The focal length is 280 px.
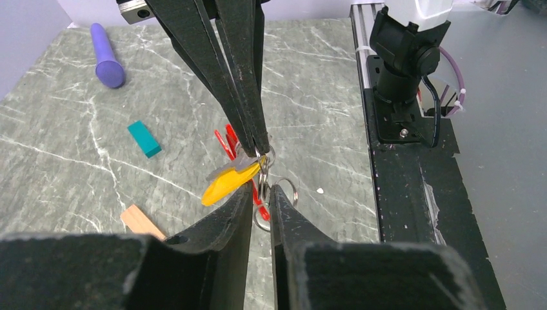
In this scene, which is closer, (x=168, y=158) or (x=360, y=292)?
(x=360, y=292)

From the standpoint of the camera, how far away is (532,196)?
14.08 inches

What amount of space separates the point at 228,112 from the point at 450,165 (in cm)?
38.5

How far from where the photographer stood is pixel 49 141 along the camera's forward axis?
1.592 feet

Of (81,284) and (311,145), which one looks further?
(311,145)

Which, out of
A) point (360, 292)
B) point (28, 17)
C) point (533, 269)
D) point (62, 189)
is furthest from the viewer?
point (28, 17)

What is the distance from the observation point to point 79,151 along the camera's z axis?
1.533ft

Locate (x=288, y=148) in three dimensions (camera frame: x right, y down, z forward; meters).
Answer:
(0.024, -0.012, 0.434)

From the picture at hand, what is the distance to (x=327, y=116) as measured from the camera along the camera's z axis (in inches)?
18.26

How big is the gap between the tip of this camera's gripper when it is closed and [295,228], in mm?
64

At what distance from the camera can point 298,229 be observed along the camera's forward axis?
3.39 inches

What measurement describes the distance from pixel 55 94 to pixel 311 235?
2.190 ft

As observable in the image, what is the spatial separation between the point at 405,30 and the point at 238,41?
0.31 meters

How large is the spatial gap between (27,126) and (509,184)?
0.79m

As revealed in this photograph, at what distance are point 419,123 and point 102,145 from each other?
1.699 feet

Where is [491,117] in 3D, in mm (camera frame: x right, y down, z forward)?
(343, -62, 431)

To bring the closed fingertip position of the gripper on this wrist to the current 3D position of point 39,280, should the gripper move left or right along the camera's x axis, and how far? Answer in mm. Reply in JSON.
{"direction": "left", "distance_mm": 20}

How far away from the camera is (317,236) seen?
81 millimetres

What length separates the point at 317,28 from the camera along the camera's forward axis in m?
0.60

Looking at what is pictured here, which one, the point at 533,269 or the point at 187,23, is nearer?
the point at 187,23

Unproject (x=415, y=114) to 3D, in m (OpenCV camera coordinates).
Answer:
(0.224, -0.066, 0.434)

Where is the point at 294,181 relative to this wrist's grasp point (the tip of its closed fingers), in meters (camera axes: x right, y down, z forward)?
(0.037, 0.019, 0.253)

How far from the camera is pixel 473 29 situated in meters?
0.55

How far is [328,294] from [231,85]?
9.3cm

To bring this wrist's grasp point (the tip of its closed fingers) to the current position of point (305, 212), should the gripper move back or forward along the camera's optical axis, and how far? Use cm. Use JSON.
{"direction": "forward", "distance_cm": 22.7}

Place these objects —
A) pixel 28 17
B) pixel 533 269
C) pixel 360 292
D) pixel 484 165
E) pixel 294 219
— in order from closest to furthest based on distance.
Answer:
pixel 360 292 < pixel 294 219 < pixel 533 269 < pixel 484 165 < pixel 28 17

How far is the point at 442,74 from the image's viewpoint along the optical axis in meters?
0.49
